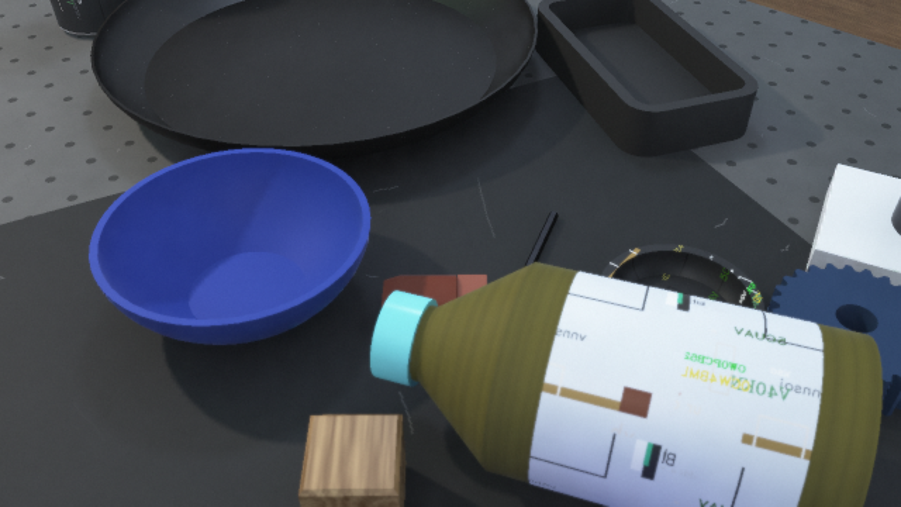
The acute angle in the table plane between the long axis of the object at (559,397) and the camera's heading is 71 degrees.
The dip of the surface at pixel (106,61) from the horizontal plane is 54 degrees.
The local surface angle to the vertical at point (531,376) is 46 degrees.
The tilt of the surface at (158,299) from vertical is 48 degrees.
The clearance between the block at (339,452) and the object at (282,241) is 4.1 cm.
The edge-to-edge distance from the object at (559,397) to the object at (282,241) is 2.6 cm.
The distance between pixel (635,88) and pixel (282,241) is 21.8 cm.
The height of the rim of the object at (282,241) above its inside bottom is 3.4 cm.
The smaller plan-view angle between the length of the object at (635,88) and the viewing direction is 18 degrees.
